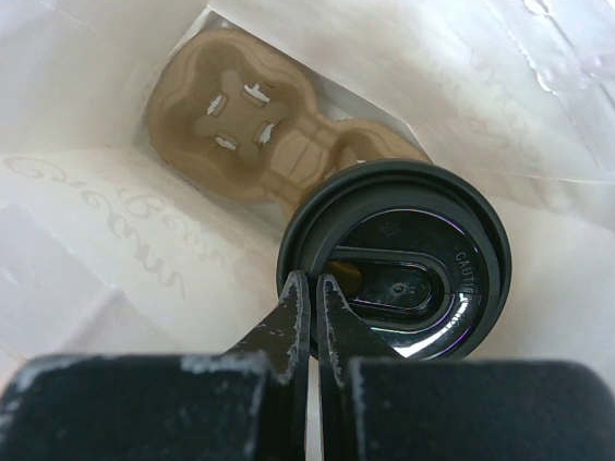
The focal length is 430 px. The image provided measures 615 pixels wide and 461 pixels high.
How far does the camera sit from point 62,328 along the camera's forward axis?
0.13 metres

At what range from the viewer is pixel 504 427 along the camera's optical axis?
0.03 m

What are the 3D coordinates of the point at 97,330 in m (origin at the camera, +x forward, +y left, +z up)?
(0.140, 0.068, -0.032)

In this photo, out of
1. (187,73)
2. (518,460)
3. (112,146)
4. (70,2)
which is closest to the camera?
(518,460)

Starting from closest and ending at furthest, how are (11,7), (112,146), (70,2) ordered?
(11,7) < (70,2) < (112,146)

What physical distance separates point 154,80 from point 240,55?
0.07 meters

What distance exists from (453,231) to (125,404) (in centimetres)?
13.1

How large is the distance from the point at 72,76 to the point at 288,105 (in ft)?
0.59

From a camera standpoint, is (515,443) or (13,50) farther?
(13,50)

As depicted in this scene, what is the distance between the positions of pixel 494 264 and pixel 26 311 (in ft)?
0.49

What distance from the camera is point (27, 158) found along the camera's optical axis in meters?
0.18

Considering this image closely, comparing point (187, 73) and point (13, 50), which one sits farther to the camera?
point (187, 73)

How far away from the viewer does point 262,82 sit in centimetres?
32.6

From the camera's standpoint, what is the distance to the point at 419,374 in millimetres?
34

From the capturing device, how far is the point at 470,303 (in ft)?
0.49

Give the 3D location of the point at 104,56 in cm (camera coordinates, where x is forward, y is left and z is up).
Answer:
(19.9, 9.5, 8.1)

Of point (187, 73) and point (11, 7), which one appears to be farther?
point (187, 73)

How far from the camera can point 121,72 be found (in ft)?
0.75

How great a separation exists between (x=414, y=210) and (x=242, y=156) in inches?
8.81

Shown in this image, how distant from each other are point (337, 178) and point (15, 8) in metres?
0.11

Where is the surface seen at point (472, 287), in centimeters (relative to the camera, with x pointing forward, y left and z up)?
(15.0, -5.8, -2.0)

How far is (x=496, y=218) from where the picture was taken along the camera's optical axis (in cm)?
14.7

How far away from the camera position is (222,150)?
1.122ft
